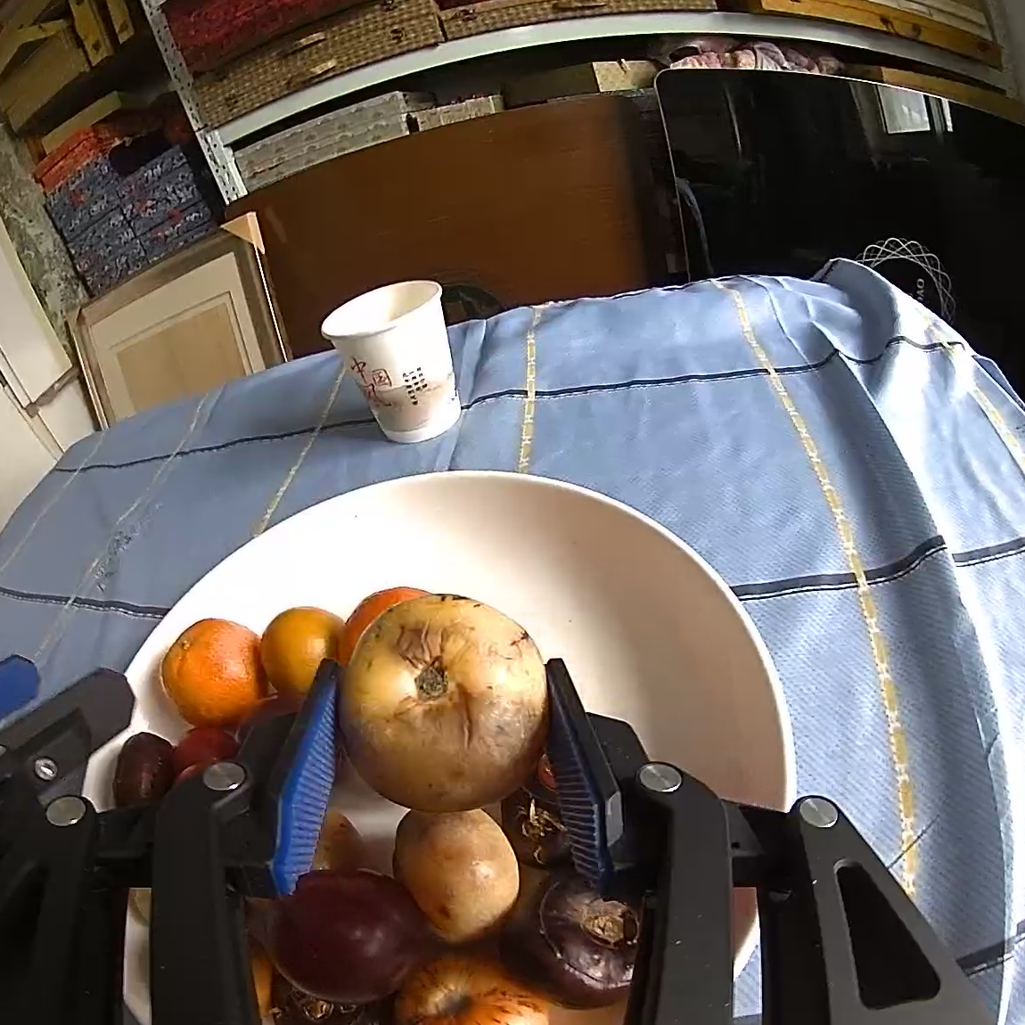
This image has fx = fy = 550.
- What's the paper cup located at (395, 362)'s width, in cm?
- roughly 6.2 cm
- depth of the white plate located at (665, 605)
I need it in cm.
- roughly 18.1 cm
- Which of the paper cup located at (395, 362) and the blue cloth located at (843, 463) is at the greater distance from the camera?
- the paper cup
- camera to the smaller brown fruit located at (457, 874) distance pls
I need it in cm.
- roughly 11.6 cm
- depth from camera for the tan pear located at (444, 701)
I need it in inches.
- roughly 3.9 in
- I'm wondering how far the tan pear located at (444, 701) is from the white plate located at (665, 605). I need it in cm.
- roughly 11.2 cm
